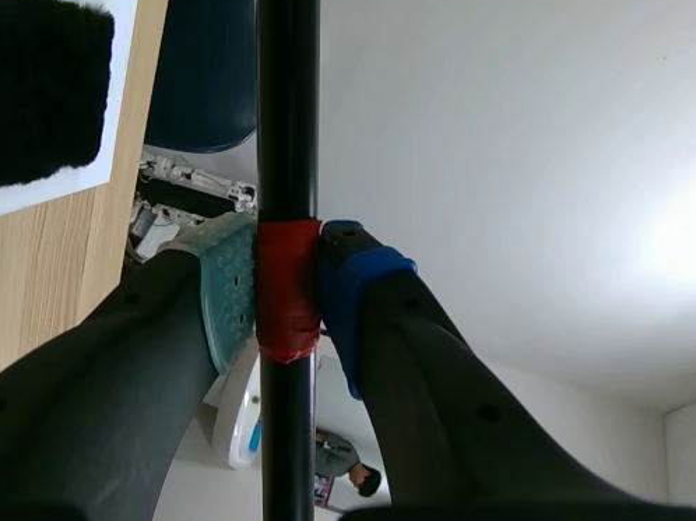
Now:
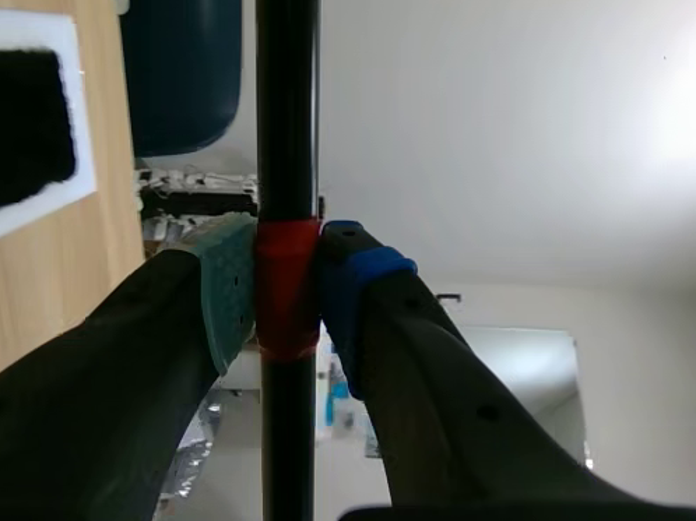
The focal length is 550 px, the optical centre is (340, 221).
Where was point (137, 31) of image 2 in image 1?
[176, 13]
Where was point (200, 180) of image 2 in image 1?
[187, 174]
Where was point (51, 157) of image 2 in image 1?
[73, 136]
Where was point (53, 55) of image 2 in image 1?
[110, 19]
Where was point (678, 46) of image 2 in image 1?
[688, 166]
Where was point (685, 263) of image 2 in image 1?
[638, 373]
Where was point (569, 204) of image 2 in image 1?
[544, 289]
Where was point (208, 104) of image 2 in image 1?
[236, 108]
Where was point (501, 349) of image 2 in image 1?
hidden
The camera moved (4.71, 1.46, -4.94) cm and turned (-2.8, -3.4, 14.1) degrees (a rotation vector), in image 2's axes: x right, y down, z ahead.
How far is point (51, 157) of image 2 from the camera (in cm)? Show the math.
Match in image 1: (73, 136)
Lens distortion: small
Without the rotation = (73, 136) rotated by (2.8, 3.4, -14.1) degrees = (95, 174)
Parallax in x = 95 - 51 = 44 px
Pixels from centre = 95 - 340 = -245 px
Depth = (focal length × move right - pixels from centre × move ahead) / parallax = (550 × 4.71 - (-245) × (-4.94)) / 44 = (2590.5 - 1210.3) / 44 = 1380.2 / 44 = 31.4 cm
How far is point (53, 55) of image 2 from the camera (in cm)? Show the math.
Match in image 1: (110, 19)
Lens distortion: small
Without the rotation = (110, 19) rotated by (2.8, 3.4, -14.1) degrees = (99, 52)
Parallax in x = 99 - 53 = 46 px
Pixels from centre = 99 - 340 = -241 px
Depth = (focal length × move right - pixels from centre × move ahead) / parallax = (550 × 4.71 - (-241) × (-4.94)) / 46 = (2590.5 - 1190.54) / 46 = 1399.96 / 46 = 30.4 cm
